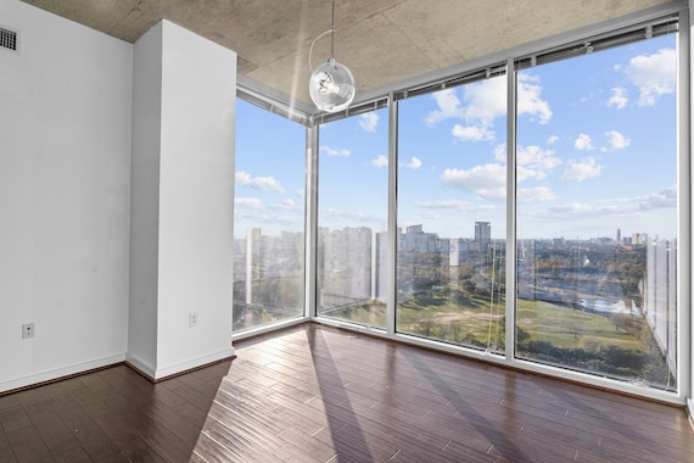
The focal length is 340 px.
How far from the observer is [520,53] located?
3063 millimetres

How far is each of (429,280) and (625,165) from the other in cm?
199

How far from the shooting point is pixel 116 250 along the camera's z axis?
3055 millimetres

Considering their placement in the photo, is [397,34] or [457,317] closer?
[397,34]

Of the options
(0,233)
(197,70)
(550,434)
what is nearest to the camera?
(550,434)

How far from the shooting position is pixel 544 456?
184cm

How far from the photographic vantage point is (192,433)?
2.03 meters

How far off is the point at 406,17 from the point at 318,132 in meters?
2.21

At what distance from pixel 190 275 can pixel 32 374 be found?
1.27 metres

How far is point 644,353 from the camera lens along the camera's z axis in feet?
8.46

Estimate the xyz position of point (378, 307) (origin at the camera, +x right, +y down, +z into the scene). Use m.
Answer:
(0.38, 0.92, 4.17)

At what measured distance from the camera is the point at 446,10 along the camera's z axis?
2574 millimetres

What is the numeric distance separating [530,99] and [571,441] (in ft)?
8.79

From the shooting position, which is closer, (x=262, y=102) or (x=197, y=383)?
(x=197, y=383)

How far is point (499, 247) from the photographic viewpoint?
3.26 meters

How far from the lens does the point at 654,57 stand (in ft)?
8.38

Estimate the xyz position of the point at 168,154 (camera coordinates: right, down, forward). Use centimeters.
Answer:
(-147, -64, 285)

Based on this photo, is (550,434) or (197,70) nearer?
(550,434)

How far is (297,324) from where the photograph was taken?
446 cm

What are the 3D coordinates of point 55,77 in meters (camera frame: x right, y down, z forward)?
(-2.28, -1.21, 2.71)

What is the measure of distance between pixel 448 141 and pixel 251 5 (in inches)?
86.5

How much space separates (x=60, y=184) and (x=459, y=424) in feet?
11.2

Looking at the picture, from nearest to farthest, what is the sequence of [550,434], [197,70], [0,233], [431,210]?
[550,434] → [0,233] → [197,70] → [431,210]
